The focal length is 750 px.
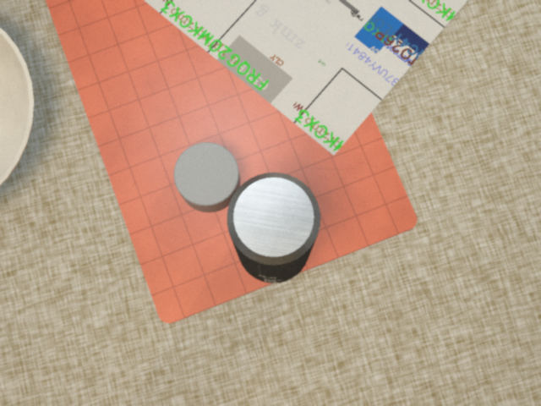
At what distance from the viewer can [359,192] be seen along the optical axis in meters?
0.556

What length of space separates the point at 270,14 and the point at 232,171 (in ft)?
0.453

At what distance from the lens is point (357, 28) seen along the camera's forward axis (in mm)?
581

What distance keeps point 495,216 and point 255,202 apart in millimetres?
223

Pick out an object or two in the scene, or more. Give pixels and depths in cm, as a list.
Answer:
- can (273,226): 41.6 cm

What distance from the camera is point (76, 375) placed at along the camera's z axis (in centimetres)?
53.5

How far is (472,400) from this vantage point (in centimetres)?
53.1

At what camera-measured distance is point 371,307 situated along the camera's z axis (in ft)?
1.783

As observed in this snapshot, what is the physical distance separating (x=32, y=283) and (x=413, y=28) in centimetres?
34.8

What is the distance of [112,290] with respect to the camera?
54.6 cm

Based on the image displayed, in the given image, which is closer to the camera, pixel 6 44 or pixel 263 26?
pixel 6 44

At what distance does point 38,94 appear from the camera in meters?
0.575

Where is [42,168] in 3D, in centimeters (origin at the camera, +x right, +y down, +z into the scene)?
(-17.2, -2.6, 56.4)

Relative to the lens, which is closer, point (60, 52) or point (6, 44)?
point (6, 44)

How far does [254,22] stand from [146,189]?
155 mm

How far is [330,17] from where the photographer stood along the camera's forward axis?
582 mm

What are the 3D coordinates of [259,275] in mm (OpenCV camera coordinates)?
(-8, 48, 498)
